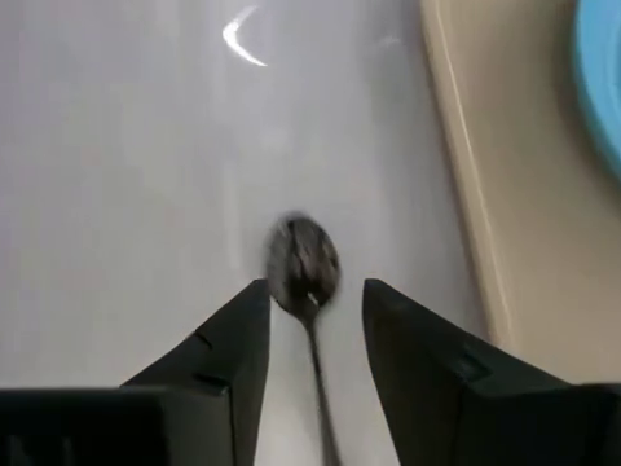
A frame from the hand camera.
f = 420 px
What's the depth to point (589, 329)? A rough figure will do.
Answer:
22 cm.
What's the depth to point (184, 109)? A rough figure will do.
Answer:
25 cm.
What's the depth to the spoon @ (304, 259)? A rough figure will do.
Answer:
23 cm.
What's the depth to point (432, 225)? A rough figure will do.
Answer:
23 cm.
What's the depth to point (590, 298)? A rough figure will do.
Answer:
22 cm.
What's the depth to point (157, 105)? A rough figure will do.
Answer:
25 cm.
